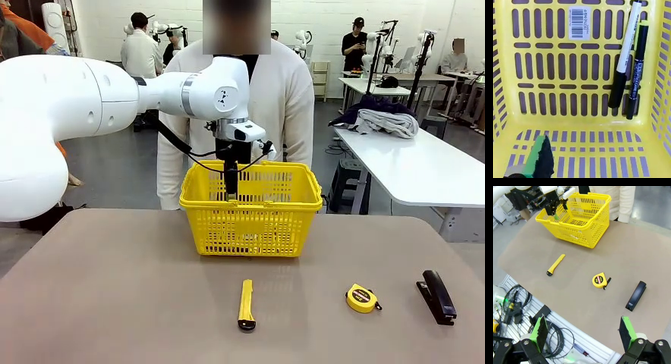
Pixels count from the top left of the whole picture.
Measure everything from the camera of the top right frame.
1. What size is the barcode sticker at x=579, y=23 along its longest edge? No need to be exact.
4 cm
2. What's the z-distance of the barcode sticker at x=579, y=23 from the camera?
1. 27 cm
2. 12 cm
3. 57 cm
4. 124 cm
1
